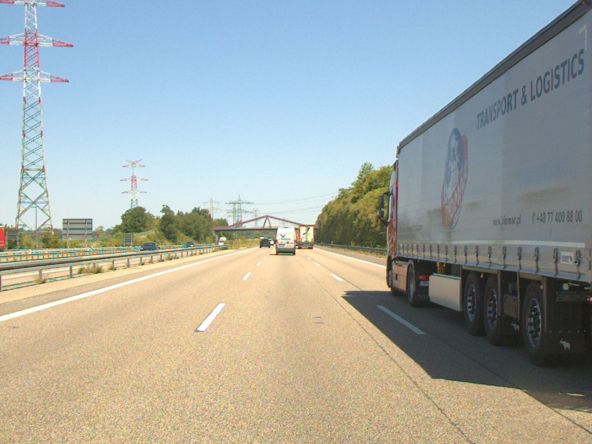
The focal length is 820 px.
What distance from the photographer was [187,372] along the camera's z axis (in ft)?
31.1

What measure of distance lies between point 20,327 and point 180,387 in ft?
21.7

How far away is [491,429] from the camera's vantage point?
679 cm

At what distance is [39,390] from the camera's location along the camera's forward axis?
27.2 feet

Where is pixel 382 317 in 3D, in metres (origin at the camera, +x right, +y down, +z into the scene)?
(1.75, 1.84, 16.53)

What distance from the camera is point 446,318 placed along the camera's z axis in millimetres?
16411

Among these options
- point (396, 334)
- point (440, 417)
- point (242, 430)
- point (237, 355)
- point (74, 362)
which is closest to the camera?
point (242, 430)

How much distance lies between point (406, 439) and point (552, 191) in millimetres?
4625

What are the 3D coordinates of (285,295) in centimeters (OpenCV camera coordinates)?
(-30, 195, 2280)

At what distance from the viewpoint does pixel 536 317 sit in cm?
1044

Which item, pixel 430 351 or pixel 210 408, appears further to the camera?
pixel 430 351

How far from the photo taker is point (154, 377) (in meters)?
9.12

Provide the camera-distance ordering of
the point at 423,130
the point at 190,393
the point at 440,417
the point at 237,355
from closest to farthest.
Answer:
the point at 440,417 < the point at 190,393 < the point at 237,355 < the point at 423,130

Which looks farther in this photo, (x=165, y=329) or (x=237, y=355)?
(x=165, y=329)

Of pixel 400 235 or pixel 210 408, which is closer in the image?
pixel 210 408

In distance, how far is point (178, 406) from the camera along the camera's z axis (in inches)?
297

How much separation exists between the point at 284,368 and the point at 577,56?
4.78 meters

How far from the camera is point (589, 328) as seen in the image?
8791 mm

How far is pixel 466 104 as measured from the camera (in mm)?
14298

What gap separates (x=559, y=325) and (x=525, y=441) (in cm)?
364

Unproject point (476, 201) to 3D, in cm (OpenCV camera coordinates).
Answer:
(295, -31, 1342)

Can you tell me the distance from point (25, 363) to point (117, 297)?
445 inches

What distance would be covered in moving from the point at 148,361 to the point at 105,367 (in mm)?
628
